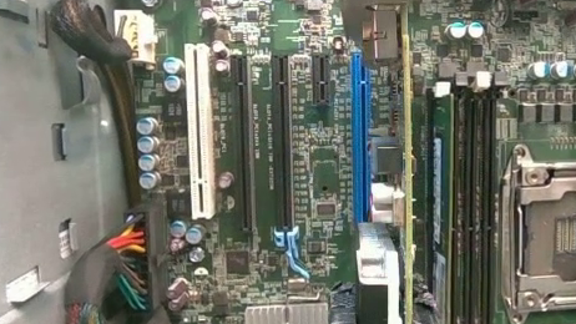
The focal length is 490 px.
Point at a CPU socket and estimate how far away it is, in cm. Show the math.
Location: (566, 209)
Edge pixels: (564, 162), (566, 309)
Apparent size = sqrt((566 - 564)^2 + (309 - 162)^2) = 147 px
Actual size ≈ 8.4 cm
Depth = focal length * actual size / apparent size = 490 * 8.4 / 147 = 28.0 cm
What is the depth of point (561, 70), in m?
0.259
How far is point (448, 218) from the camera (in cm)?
24.0
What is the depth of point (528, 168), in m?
0.266
